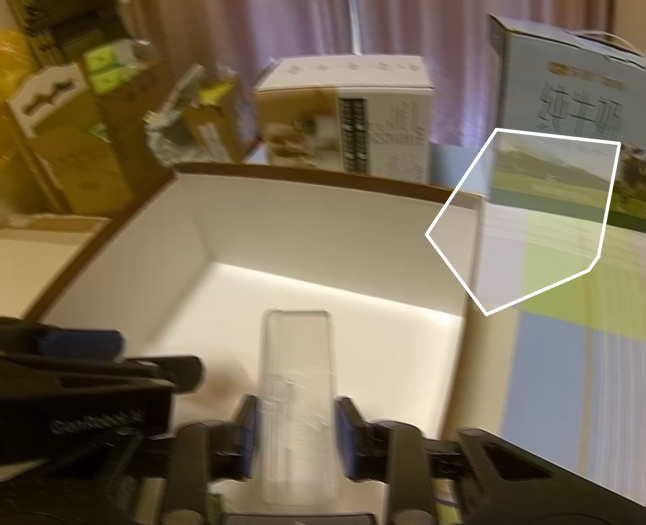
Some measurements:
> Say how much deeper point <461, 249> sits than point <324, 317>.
115 millimeters
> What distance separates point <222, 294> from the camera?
351 millimeters
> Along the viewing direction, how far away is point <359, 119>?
381 millimeters
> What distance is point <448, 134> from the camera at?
1337 millimeters
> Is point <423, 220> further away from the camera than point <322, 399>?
yes
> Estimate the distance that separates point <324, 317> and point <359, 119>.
289 millimeters
